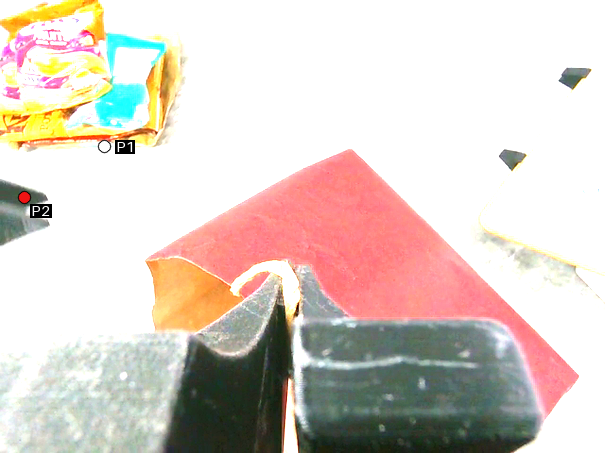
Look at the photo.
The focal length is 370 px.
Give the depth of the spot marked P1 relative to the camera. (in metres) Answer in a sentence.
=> Seen from the camera, the spot marked P1 lies at a depth of 0.609m.
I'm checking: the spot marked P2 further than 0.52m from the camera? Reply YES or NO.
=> NO
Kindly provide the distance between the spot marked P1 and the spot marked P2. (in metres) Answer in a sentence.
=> The direct distance between the spot marked P1 and the spot marked P2 works out to 0.306m.
